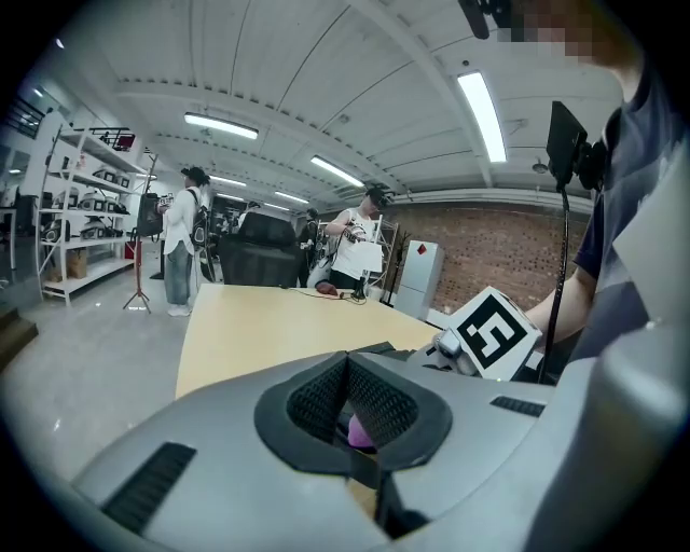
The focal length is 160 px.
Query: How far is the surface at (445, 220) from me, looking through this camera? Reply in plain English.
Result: The z-distance from the camera to the surface at (445, 220) is 289 cm.
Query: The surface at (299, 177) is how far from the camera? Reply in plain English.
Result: The surface at (299, 177) is at a depth of 397 cm.
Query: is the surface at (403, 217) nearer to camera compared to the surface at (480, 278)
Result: No
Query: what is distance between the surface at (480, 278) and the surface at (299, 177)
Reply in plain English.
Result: The surface at (480, 278) and the surface at (299, 177) sit about 479 cm from each other.
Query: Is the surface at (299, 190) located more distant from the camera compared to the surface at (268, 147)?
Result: Yes
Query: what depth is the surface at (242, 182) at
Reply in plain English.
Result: In camera coordinates, the surface at (242, 182) has a depth of 431 cm.
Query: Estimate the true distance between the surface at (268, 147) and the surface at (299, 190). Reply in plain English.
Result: The distance from the surface at (268, 147) to the surface at (299, 190) is 220 cm.
